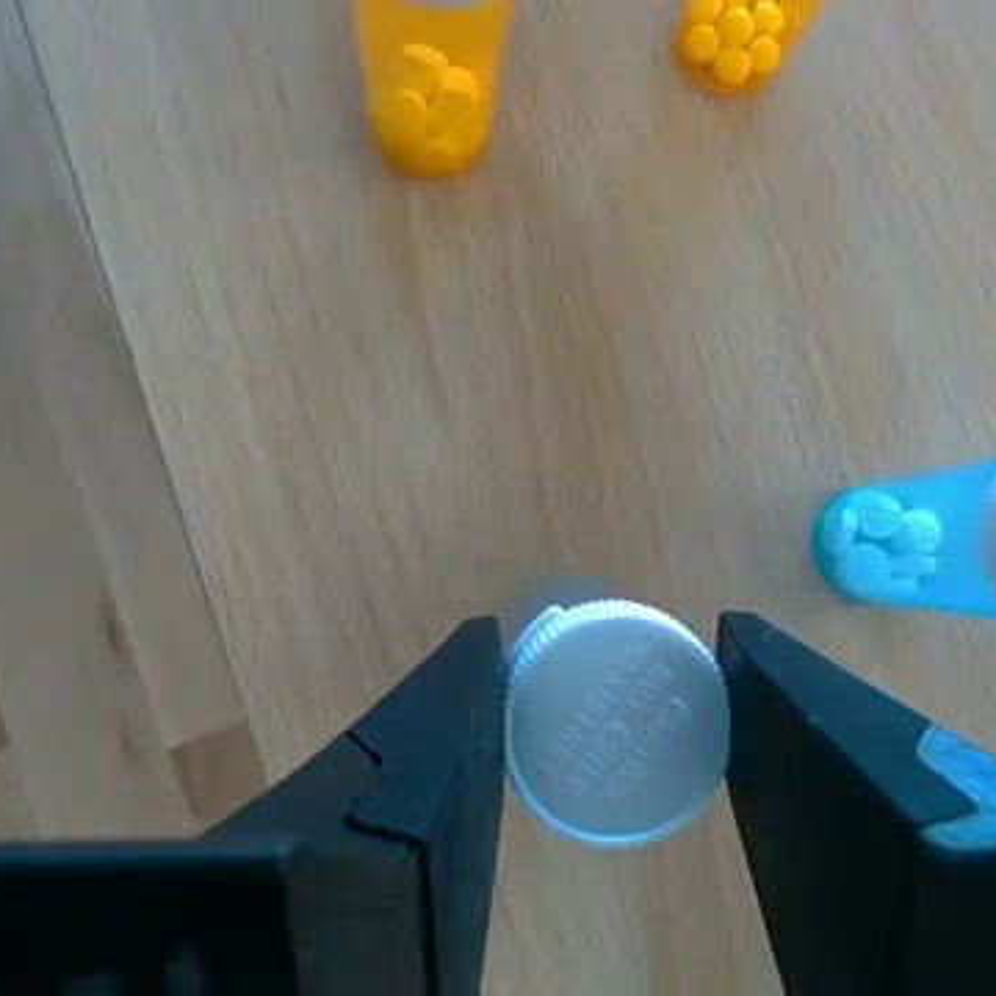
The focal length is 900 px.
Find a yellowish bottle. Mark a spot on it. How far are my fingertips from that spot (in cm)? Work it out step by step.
Where the fingertips would meet: pixel (618, 650), depth ~ 10.9 cm
Yellowish bottle: pixel (419, 45), depth ~ 14.2 cm
Ahead = object depth - fingertip depth = 14.2 - 10.9 = 3.3 cm
Right of the fingertips ~ -2.8 cm
Down from the fingertips ~ -9.0 cm
Distance = sqrt(ahead**2 + right**2 + down**2) = sqrt(3.3**2 + (-2.8)**2 + (-9.0)**2) = 10.0 cm
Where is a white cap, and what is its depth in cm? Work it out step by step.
Pixel: (615, 679)
Opposite edges: (618, 601), (618, 845)
Apparent size = 845 - 601 = 244 px
Actual size ~ 2.6 cm
Distance from the camera = focal length * actual size / apparent size = 900 * 2.6 / 244 = 9.6 cm
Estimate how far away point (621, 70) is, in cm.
16.8
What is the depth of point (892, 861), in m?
0.063
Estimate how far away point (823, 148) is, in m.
0.172
